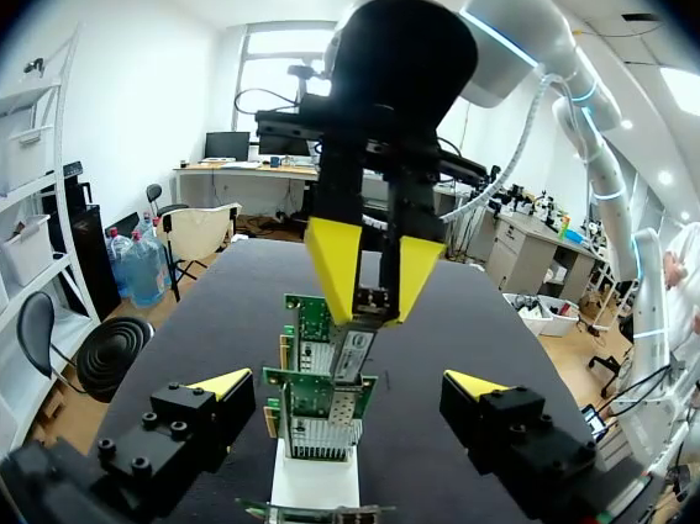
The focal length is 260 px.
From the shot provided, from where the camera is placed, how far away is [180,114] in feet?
6.61

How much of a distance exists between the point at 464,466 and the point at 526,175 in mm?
3349

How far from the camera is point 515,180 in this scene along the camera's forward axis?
8.461 feet

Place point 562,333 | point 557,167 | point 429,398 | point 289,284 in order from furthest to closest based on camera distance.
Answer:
point 557,167 > point 562,333 > point 289,284 > point 429,398

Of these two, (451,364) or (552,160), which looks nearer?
(451,364)

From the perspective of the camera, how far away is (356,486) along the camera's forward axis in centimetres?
17.4

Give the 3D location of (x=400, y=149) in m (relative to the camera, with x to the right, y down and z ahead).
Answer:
(0.029, -0.065, 0.138)

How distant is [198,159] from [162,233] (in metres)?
2.06

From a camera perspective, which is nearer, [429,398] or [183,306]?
[429,398]

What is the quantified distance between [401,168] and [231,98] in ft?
11.38

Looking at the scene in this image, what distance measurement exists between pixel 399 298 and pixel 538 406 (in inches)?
3.05

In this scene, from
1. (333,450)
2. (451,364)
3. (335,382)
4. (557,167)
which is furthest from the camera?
(557,167)

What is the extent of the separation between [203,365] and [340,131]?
1.033 ft

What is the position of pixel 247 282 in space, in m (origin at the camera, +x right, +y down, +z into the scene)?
(-0.195, 0.038, 0.468)

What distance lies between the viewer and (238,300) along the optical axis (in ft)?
1.37

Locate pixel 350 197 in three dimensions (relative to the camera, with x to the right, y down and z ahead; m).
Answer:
(0.000, -0.032, 0.127)

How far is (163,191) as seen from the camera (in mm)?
2102

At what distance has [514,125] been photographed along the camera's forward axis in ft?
7.67

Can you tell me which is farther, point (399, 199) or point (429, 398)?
point (429, 398)

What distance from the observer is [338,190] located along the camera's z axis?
12.7 centimetres

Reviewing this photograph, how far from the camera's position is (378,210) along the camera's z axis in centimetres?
259.4

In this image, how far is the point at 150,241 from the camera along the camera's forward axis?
4.392ft

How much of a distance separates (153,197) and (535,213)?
12.853 ft
